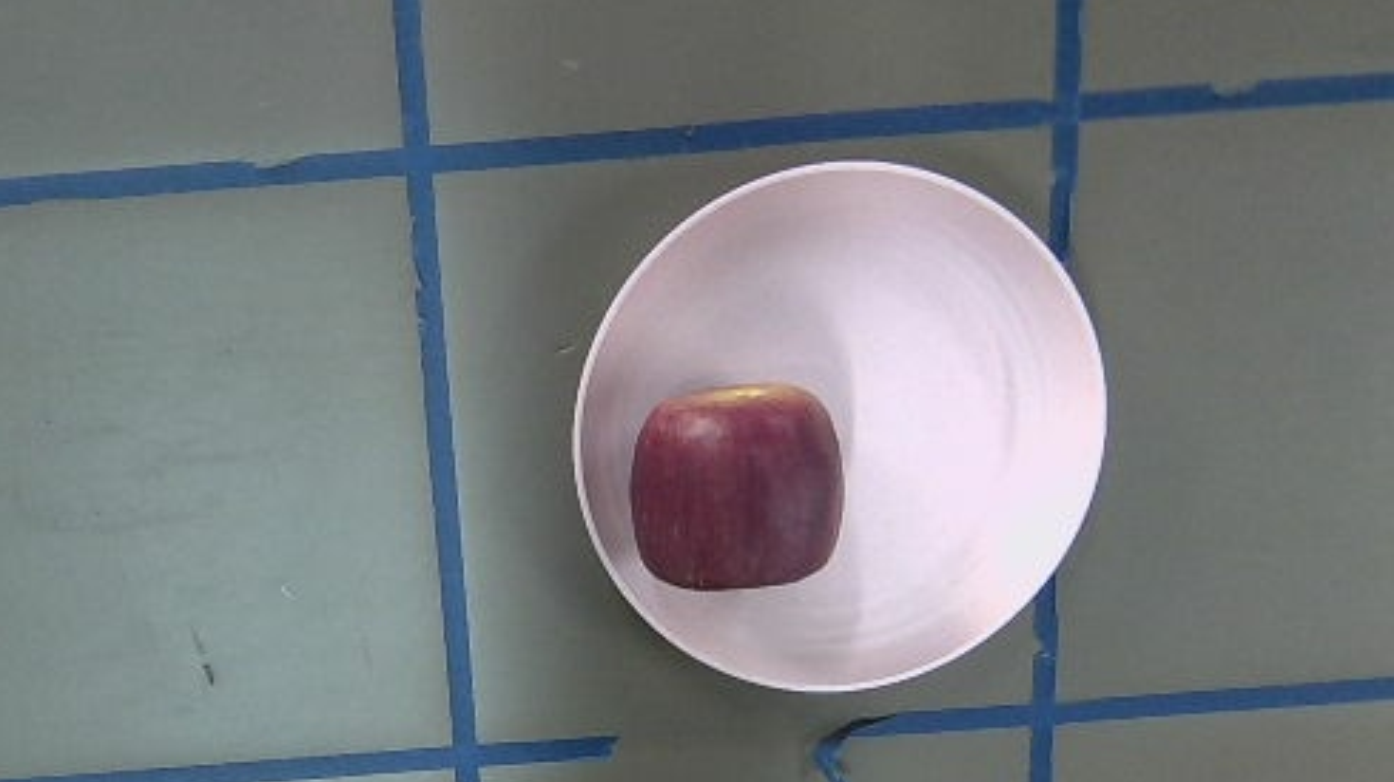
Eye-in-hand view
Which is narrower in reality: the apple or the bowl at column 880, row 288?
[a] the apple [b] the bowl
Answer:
a
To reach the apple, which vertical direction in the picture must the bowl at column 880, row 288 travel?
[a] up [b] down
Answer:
b
